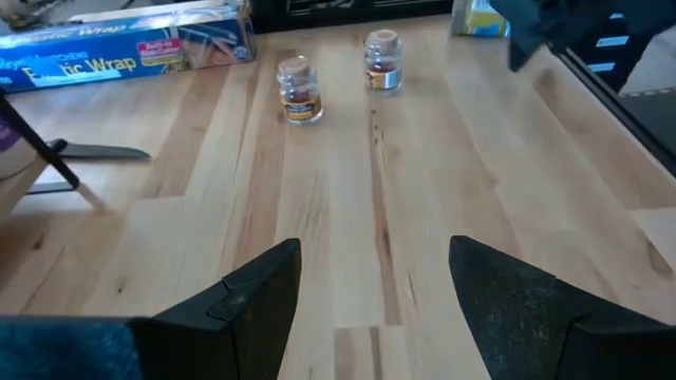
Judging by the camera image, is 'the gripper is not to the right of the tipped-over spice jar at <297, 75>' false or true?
false
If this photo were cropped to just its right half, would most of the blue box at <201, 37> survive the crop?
no
